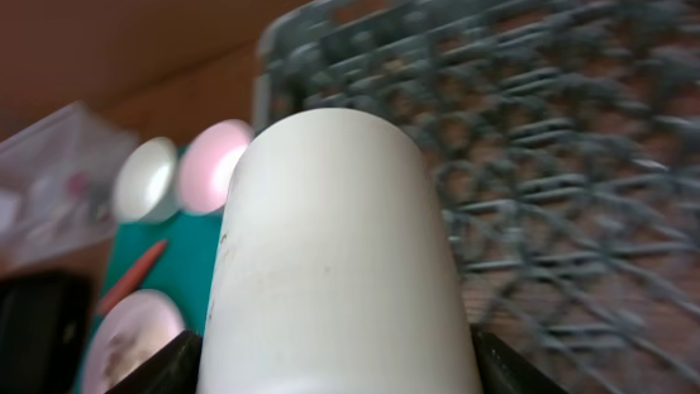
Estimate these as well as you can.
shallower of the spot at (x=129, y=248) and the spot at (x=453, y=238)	the spot at (x=453, y=238)
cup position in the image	(x=338, y=257)
